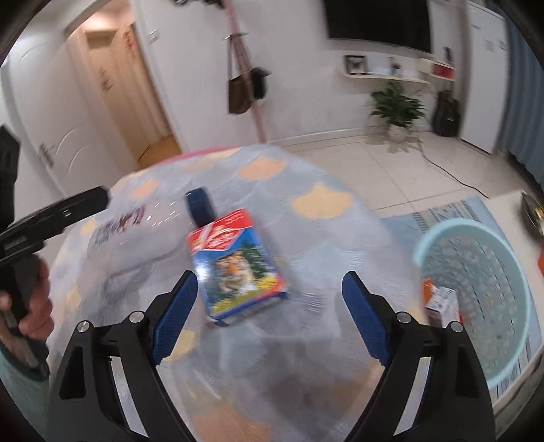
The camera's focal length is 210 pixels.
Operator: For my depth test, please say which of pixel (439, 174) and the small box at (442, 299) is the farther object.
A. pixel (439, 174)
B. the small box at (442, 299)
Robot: A
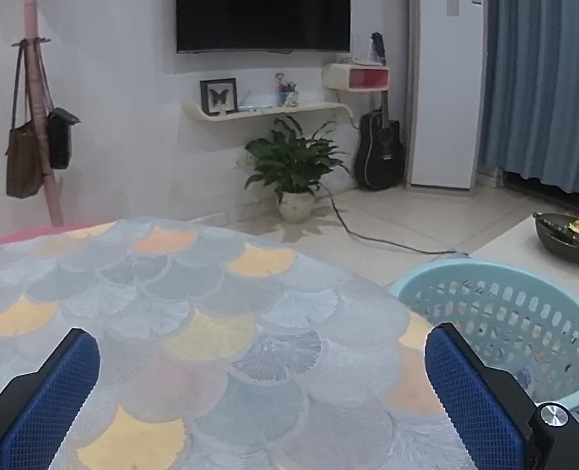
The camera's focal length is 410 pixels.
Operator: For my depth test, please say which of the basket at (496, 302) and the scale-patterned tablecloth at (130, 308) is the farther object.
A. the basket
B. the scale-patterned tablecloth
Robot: A
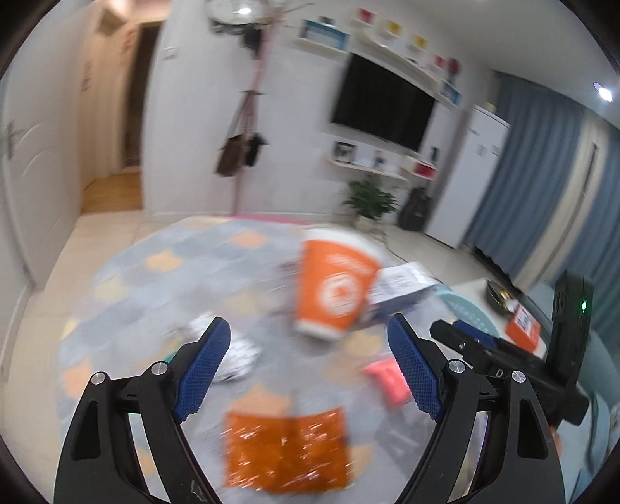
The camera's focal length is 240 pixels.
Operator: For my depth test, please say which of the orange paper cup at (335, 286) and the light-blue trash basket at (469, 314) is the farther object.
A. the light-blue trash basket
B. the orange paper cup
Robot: A
